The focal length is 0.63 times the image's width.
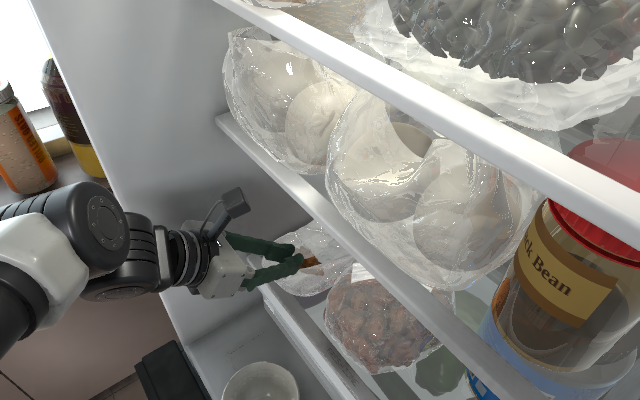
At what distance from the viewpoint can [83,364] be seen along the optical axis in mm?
1257

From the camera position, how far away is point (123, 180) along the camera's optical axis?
471 millimetres

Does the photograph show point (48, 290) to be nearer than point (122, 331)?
Yes

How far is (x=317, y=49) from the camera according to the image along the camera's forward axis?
270mm

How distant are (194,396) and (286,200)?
14.50 inches

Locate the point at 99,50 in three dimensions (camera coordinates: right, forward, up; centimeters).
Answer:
(-20.6, 38.2, 14.0)

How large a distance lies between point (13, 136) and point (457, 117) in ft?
3.22

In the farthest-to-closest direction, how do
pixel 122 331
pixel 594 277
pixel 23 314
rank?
1. pixel 122 331
2. pixel 23 314
3. pixel 594 277

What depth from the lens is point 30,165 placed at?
0.92 m

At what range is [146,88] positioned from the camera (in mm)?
428

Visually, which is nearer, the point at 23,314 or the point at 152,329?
the point at 23,314

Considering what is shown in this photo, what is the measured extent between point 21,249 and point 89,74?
0.20 m

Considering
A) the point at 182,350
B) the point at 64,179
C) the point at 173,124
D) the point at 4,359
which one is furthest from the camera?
the point at 4,359

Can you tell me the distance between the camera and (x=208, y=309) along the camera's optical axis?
70.5cm

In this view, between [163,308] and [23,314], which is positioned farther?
[163,308]

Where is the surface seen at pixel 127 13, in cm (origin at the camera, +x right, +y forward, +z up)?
(-17.9, 37.9, 17.3)

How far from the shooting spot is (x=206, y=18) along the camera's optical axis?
0.43 metres

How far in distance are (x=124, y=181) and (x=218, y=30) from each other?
202 mm

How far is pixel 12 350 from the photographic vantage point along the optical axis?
3.513 ft

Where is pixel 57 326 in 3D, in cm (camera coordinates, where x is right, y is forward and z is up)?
(-71.7, 111.6, -34.6)

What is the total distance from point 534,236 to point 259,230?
48.9 cm

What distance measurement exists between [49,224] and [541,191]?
12.41 inches

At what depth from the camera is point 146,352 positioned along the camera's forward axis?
140.9cm
